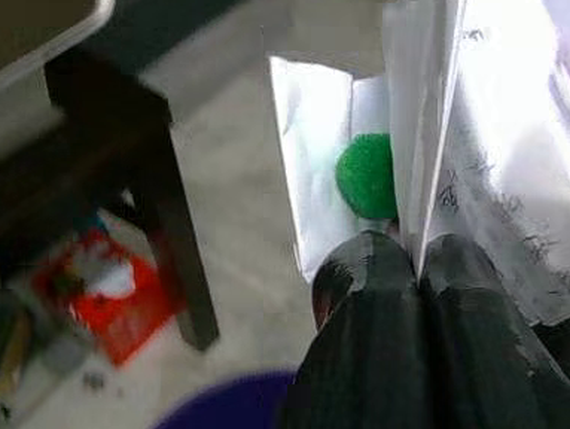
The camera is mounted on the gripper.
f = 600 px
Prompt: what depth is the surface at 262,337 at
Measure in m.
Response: 0.897 meters.

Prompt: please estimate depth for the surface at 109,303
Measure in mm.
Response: 825 millimeters.

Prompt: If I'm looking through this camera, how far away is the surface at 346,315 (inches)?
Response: 2.7 inches.

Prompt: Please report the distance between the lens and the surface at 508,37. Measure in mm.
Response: 107 millimeters.

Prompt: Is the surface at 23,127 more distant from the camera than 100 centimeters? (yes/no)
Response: No.

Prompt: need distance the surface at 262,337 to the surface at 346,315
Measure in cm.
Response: 84.6 centimeters.

